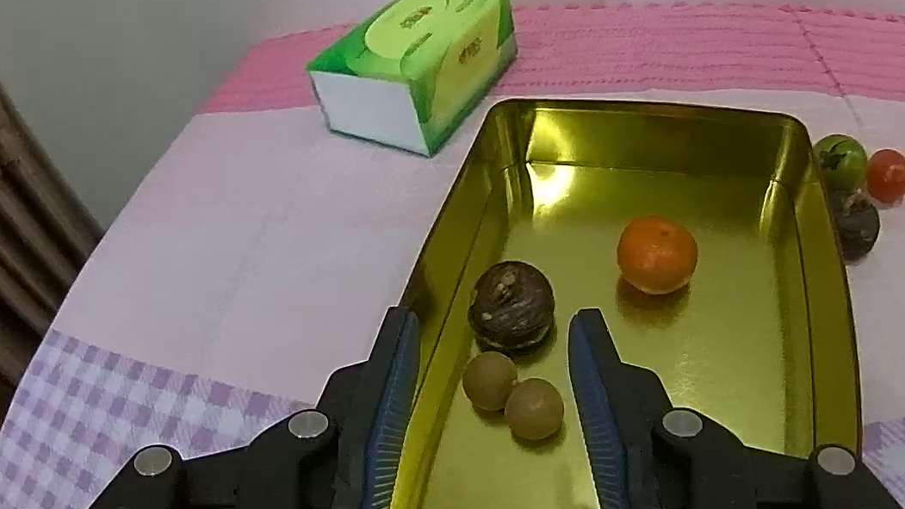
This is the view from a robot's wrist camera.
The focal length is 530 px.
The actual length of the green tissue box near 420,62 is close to 15.7 centimetres.
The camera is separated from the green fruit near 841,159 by 24.3 centimetres.
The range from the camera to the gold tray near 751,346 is 21.2 centimetres.
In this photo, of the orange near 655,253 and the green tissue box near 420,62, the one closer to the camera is the orange.
